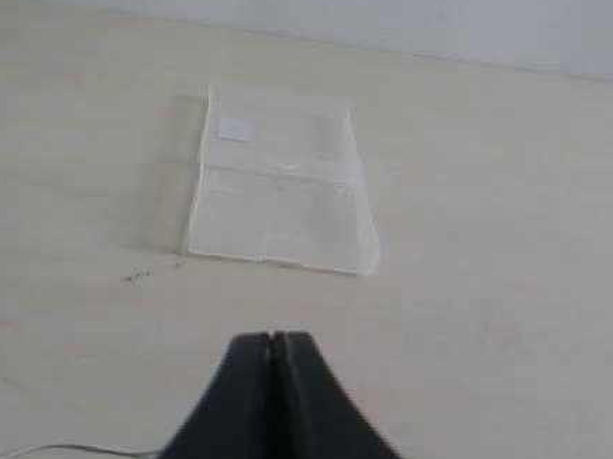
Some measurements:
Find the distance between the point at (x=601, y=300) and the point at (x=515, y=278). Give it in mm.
51
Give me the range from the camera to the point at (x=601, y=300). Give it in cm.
43.6
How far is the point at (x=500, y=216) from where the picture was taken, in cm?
48.9
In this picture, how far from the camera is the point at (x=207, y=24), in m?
0.653
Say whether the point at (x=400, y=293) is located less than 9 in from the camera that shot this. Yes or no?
no
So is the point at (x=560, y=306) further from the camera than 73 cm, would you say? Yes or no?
no
